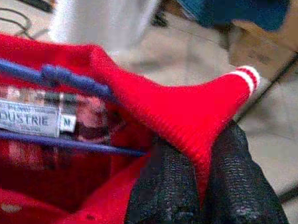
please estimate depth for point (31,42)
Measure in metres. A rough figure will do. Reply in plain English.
Point (31,42) has a depth from the camera of 0.12 metres.
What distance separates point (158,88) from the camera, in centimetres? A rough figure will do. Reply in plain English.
In camera coordinates, point (158,88) has a depth of 8 centimetres.
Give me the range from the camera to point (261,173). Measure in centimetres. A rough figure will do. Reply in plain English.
The camera is separated from point (261,173) by 7 centimetres.
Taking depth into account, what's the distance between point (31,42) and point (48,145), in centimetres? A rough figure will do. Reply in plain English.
Point (48,145) lies at a distance from point (31,42) of about 5 centimetres.
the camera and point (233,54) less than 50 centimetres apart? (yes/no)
No
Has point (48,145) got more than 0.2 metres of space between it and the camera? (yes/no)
No
